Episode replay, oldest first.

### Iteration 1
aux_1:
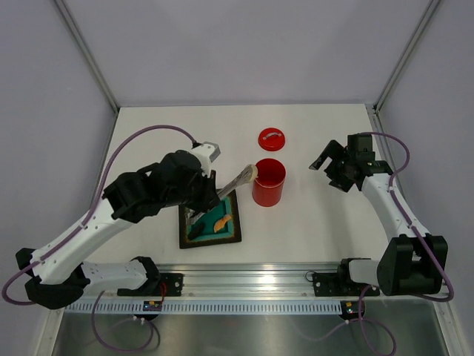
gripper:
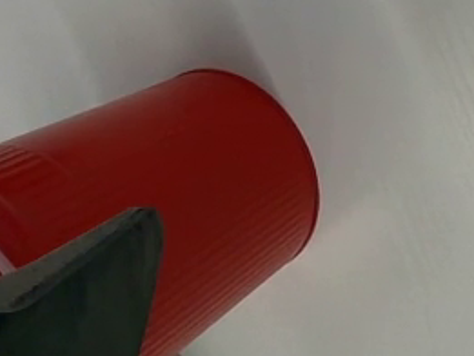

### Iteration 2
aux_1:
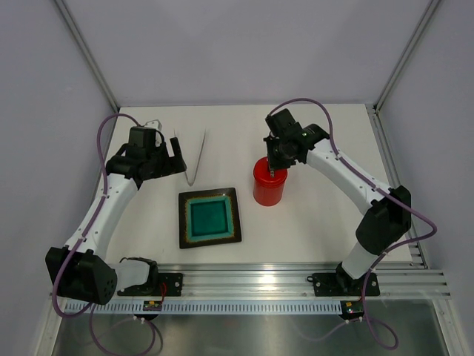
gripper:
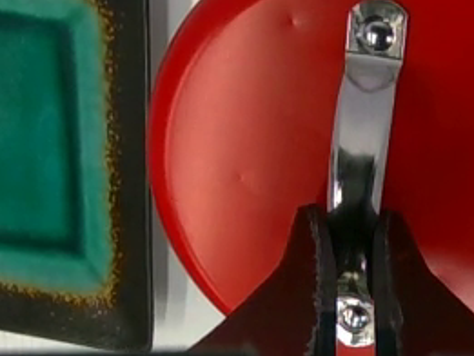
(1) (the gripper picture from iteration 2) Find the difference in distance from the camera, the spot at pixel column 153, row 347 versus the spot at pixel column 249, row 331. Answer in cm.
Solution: Relative to the spot at pixel column 249, row 331, the spot at pixel column 153, row 347 is further back by 32.1 centimetres.
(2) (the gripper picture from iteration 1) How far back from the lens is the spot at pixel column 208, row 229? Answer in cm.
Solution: The distance between the lens and the spot at pixel column 208, row 229 is 27.2 centimetres.
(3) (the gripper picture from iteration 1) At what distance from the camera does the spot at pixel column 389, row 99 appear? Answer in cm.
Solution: The depth of the spot at pixel column 389, row 99 is 28.2 centimetres.
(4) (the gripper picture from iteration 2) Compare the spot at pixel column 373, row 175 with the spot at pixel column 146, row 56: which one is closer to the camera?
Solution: Out of the spot at pixel column 373, row 175 and the spot at pixel column 146, row 56, closest to the camera is the spot at pixel column 373, row 175.
